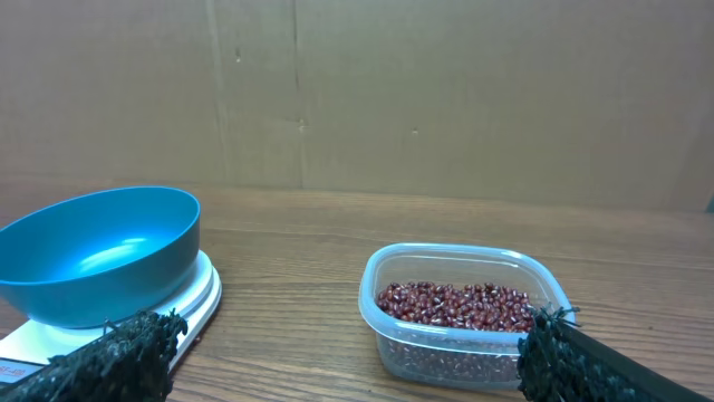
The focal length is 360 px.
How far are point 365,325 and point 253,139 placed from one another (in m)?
0.411

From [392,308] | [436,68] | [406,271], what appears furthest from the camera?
[436,68]

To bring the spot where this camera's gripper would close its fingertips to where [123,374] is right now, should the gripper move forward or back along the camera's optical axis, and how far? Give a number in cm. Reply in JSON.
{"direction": "back", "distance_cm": 2.1}

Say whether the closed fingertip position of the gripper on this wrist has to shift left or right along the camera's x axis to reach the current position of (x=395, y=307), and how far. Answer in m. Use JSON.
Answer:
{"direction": "right", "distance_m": 0.038}

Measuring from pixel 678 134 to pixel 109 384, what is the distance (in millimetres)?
716

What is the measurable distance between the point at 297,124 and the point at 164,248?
365mm

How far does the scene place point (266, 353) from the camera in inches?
12.64

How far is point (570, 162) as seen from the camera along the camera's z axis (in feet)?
1.881

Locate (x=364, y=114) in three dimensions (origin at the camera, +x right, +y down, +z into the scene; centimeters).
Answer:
(1.7, -13.8, 59.2)

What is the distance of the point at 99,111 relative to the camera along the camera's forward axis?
65.7cm

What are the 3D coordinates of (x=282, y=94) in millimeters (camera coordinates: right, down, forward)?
(-117, -173, 599)

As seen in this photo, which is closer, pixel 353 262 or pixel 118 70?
pixel 353 262

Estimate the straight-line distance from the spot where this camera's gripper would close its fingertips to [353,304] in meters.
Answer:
0.293

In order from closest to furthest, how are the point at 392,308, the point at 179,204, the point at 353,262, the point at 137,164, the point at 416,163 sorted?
1. the point at 392,308
2. the point at 179,204
3. the point at 353,262
4. the point at 416,163
5. the point at 137,164

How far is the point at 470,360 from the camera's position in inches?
10.01

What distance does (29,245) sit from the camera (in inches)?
13.10

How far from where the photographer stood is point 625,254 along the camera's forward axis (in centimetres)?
46.0

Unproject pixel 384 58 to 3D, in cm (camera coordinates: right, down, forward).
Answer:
(4.7, -21.5, 55.4)

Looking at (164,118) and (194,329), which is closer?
(194,329)

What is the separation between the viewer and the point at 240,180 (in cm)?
67.3

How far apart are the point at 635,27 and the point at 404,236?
42.2 cm

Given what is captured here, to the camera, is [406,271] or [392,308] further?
[406,271]

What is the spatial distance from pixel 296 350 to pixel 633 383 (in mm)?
300

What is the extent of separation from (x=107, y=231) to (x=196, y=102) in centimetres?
31.2

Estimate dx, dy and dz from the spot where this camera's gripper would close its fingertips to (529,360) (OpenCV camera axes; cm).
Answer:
(4.6, 0.7, 0.0)

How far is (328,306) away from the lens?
1.235ft

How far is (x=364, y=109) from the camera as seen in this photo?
0.589 m
